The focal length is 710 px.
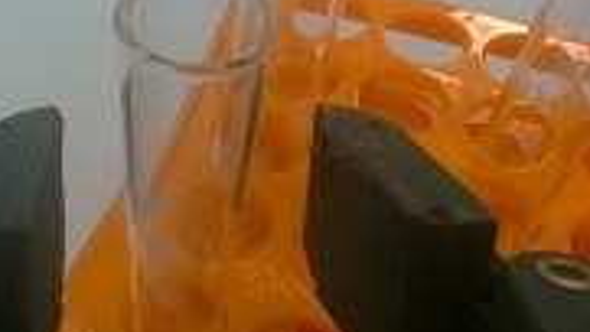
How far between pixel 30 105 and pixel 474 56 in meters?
0.13

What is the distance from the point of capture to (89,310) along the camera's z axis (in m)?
0.12

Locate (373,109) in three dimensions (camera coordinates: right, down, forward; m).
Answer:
(0.016, -0.012, 0.163)

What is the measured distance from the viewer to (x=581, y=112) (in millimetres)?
114

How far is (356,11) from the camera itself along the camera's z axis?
0.591 ft

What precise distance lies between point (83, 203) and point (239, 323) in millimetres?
86

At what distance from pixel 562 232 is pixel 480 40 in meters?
0.05

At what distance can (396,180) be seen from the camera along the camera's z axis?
0.275ft

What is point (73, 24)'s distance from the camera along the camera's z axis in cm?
23.8

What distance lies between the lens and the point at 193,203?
0.08 metres

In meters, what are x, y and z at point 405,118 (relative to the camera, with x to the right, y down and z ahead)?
(0.023, -0.010, 0.161)

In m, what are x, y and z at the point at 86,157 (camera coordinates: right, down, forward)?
(-0.060, -0.002, 0.199)

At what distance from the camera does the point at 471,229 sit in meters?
0.08

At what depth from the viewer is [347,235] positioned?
0.09 meters

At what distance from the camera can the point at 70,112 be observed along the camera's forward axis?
21.0 cm

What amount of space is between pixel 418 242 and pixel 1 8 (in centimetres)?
21.0
